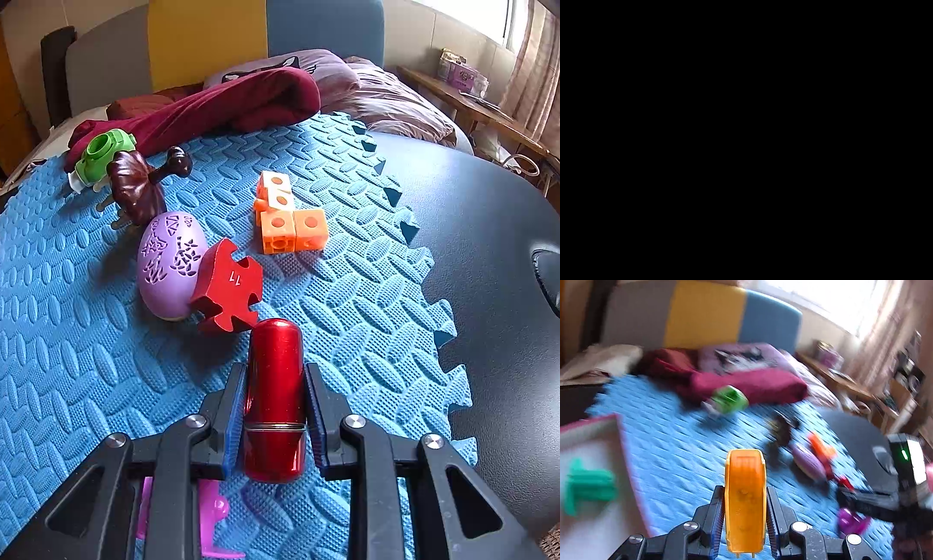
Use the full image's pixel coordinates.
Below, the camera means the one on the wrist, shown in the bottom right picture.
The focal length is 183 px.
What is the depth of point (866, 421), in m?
0.672
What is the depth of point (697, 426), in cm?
30.2
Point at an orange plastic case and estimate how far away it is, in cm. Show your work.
Location: (745, 499)
Edge pixels: (724, 503), (766, 503)
Span in the image = 766 − 724 = 42 px
Physical span ≈ 2.3 cm
Depth = focal length × physical span / span in the image = 183 × 2.3 / 42 = 10.0 cm
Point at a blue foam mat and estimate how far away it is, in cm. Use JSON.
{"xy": [674, 449], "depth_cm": 25.2}
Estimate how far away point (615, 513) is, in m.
0.154
